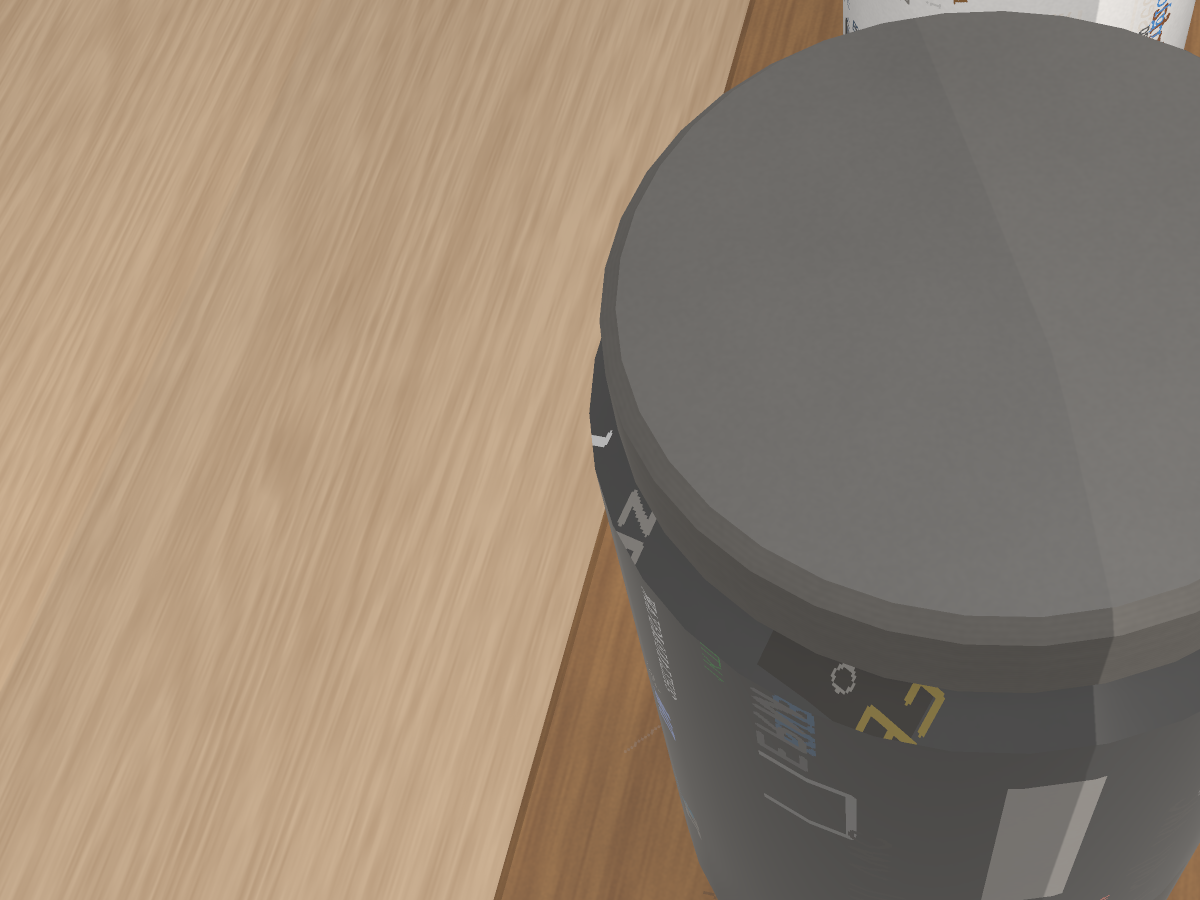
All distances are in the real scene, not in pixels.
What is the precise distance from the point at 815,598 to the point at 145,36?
61.25 inches

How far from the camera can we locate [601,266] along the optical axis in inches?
53.31

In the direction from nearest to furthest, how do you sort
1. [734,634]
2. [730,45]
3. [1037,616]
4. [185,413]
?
[1037,616] → [734,634] → [185,413] → [730,45]

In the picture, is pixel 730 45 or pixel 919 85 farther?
pixel 730 45

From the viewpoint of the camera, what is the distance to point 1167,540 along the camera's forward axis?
0.493 feet

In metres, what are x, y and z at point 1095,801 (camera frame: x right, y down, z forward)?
(0.054, 0.039, 0.177)

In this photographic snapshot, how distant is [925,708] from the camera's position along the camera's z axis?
16.3 cm

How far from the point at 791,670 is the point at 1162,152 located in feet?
0.226

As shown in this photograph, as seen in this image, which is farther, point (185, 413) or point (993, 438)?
point (185, 413)

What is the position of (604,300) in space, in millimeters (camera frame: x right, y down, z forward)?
(0, -16, 176)

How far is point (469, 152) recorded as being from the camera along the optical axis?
1441mm

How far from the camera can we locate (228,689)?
119.2 centimetres

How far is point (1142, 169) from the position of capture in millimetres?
173

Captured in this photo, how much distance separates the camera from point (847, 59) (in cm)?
18.7

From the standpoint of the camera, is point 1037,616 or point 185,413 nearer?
point 1037,616

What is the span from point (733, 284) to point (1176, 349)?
45mm

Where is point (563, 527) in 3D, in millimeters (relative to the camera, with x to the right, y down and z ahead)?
(-28, 59, 1227)

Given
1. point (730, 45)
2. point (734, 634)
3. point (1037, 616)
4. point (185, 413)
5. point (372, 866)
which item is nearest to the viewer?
point (1037, 616)

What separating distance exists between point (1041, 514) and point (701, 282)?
0.044 metres

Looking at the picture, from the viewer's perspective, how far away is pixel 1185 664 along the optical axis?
161 mm

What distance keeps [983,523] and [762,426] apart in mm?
24

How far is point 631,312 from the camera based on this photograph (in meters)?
0.172

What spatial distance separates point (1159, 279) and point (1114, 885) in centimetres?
8.8
